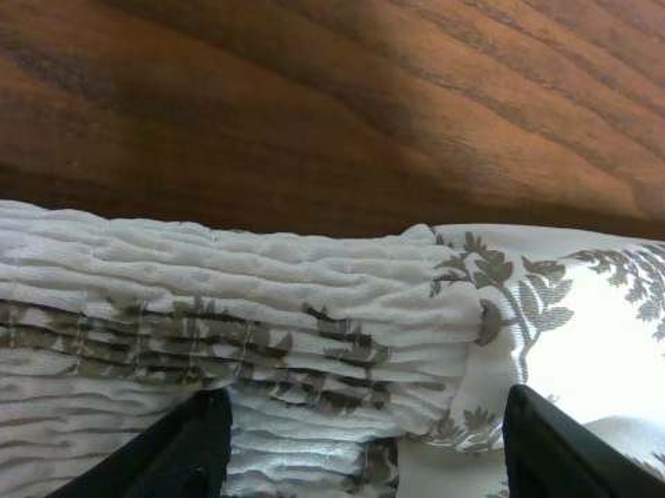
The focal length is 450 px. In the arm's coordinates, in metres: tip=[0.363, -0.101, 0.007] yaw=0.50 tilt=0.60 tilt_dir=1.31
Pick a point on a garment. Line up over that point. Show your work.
Garment: at (365, 339)
Going straight down, the gripper lands at: (354, 408)
Gap right in the picture ≈ 0.001 m
Gap up in the picture ≈ 0.015 m
Picture right, in the arm's axes = (cos(yaw), sin(yaw)) = (cos(0.50), sin(0.50)) = (0.878, 0.479)
Picture up, in the arm's axes = (-sin(yaw), cos(yaw)) = (-0.479, 0.878)
Move = gap right × picture right + gap up × picture up = 0.001 × (0.878, 0.479) + 0.015 × (-0.479, 0.878) = (-0.006, 0.014) m
Goal = tip + move = (0.363, -0.101) + (-0.006, 0.014) = (0.357, -0.087) m
Length of the move = √((-0.006)² + 0.014²) = 0.015 m
Lined up to begin with (within 0.02 m)? 0.015 < 0.02, so yes
